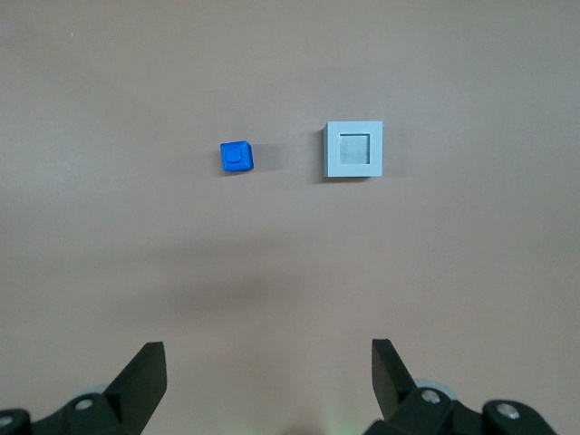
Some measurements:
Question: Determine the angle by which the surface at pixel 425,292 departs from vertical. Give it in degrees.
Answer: 90

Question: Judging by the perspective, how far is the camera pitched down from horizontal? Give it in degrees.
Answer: 84

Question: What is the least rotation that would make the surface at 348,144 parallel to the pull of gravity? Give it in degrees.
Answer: 87

